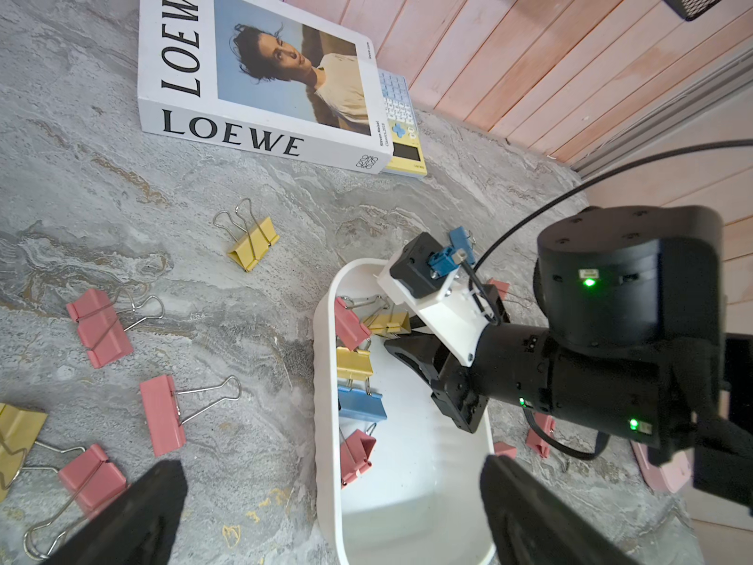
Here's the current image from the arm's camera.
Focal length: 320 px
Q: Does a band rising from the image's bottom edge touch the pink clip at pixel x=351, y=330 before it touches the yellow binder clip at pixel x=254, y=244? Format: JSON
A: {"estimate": "yes"}
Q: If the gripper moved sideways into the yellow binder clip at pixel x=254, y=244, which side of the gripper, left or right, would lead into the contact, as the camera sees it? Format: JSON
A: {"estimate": "left"}
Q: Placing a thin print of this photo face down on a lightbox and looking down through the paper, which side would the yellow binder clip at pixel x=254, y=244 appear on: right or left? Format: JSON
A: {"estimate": "right"}
